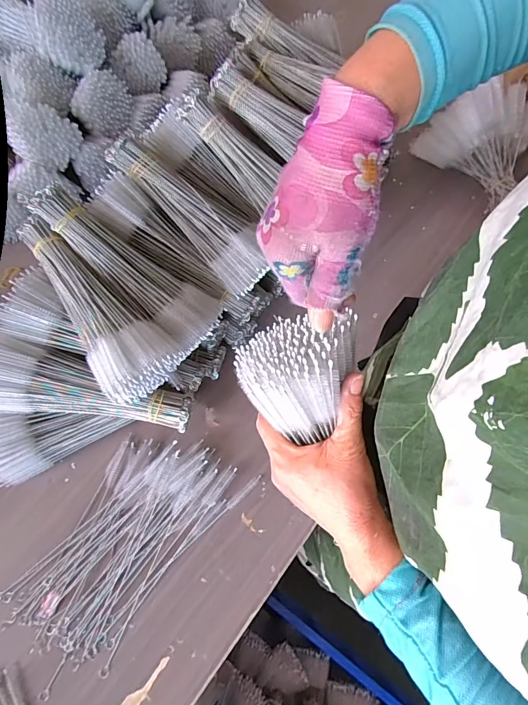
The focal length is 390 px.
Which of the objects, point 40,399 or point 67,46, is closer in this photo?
point 40,399

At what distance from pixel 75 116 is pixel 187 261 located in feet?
1.09

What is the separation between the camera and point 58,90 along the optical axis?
1.932 ft

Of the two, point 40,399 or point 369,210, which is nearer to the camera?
point 369,210

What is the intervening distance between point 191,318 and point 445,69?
31.9 centimetres

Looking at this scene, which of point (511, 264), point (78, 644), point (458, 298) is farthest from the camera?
point (78, 644)

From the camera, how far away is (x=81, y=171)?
1.969 feet

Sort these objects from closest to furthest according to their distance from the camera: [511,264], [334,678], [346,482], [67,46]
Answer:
[511,264] → [346,482] → [67,46] → [334,678]

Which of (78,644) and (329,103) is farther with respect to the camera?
(78,644)

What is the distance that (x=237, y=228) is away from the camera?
49.0 centimetres

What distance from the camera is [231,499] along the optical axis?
494 mm

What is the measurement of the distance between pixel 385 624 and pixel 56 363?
1.338 feet

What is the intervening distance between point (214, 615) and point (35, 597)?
0.668 ft

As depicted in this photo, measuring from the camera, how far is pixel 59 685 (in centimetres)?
41.6

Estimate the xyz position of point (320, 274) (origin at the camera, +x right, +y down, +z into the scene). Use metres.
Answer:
(0.035, -0.048, 0.242)

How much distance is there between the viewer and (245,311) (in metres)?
0.51

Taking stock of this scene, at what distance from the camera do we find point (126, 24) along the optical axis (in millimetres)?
639

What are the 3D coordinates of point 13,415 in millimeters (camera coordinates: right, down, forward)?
(-290, 72, 453)

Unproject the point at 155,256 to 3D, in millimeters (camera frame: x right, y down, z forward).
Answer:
(-134, -119, 486)

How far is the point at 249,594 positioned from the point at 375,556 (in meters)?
0.26

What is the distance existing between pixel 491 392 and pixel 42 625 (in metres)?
0.53

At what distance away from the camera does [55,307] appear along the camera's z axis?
0.44 meters

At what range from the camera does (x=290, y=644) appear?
2.743 feet
